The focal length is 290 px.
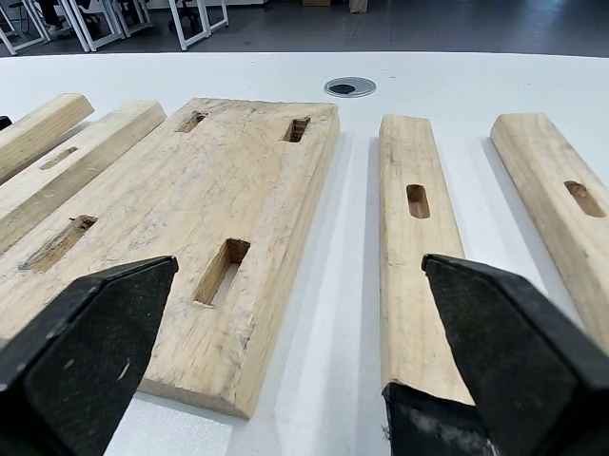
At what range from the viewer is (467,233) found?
0.571 ft

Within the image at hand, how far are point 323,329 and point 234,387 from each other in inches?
2.03

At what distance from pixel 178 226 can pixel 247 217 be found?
0.120ft

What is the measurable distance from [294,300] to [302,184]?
0.233ft

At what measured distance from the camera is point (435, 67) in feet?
1.200

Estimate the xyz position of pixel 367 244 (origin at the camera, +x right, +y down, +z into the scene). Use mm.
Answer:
(40, -1, 173)

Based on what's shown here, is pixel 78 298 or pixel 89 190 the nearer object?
pixel 78 298

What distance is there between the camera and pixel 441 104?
294 mm

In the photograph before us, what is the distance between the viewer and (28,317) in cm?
12.0

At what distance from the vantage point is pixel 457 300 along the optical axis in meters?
0.077

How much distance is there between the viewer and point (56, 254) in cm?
14.8

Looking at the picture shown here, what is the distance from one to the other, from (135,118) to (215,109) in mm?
74

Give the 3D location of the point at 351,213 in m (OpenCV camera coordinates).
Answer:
(0.033, -0.022, 0.192)

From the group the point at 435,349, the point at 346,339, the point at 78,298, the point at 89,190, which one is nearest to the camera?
the point at 78,298

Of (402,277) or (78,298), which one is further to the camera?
(402,277)

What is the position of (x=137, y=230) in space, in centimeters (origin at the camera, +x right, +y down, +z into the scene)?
(-8.7, -0.8, 15.3)

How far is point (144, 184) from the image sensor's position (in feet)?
0.595

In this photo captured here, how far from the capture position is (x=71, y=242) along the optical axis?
15.6 centimetres

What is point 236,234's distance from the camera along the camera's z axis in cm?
14.8

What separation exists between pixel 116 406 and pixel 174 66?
1.607ft

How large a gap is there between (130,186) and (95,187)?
23 mm

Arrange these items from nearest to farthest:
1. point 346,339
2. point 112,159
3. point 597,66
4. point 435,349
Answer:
1. point 435,349
2. point 346,339
3. point 112,159
4. point 597,66

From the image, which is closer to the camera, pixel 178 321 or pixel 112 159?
pixel 178 321
